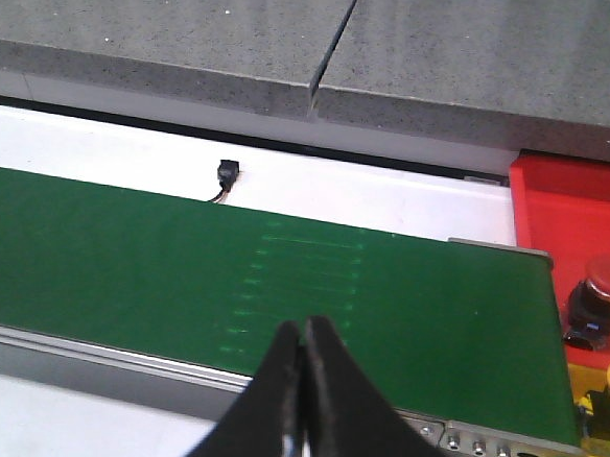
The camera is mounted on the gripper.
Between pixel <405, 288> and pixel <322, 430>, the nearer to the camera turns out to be pixel <322, 430>.
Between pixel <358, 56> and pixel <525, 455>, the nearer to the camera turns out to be pixel <525, 455>.
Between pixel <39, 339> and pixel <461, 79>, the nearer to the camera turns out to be pixel <39, 339>.
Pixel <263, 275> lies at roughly 38cm from the camera.
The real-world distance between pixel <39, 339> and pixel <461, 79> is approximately 46cm.
